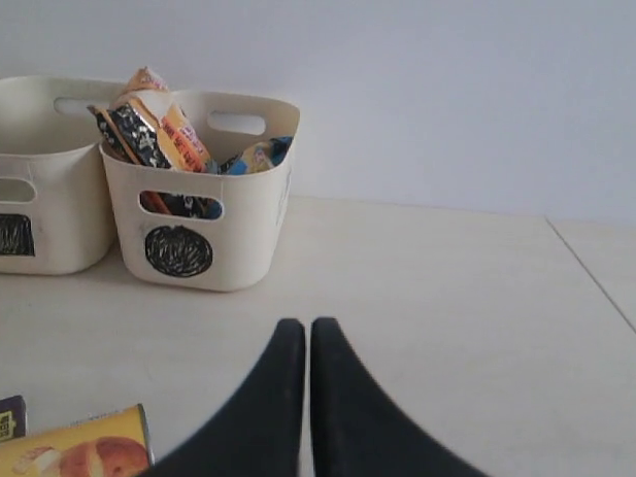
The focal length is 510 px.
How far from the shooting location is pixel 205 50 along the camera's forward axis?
2.056ft

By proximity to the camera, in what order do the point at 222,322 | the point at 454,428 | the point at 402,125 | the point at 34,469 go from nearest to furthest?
1. the point at 34,469
2. the point at 454,428
3. the point at 222,322
4. the point at 402,125

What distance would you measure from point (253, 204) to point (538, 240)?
1.373 feet

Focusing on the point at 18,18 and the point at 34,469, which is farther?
the point at 18,18

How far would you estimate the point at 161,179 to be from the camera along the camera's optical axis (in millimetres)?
453

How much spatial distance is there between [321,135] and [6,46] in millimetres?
411

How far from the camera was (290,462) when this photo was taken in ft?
0.217

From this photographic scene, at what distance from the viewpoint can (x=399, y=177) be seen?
71.1 cm

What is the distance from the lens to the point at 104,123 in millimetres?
470

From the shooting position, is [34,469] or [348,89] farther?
[348,89]

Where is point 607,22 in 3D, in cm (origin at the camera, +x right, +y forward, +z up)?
(33.8, 59.1, 25.3)

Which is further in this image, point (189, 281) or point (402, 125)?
point (402, 125)

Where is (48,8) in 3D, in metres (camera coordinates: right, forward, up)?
(-0.325, 0.607, 0.278)

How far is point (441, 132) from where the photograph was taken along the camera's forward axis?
67.1 centimetres

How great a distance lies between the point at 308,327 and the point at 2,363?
42.4 cm

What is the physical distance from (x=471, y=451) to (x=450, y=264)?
0.847 ft

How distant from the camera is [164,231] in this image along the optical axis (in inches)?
19.22

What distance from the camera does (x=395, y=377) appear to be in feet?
1.501

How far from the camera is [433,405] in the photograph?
1.426 feet

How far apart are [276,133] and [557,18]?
36.2 centimetres

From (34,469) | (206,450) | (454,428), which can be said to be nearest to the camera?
(206,450)

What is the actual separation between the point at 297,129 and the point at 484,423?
0.352 metres

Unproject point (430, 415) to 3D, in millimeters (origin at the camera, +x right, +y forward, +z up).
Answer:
(92, 426, -145)
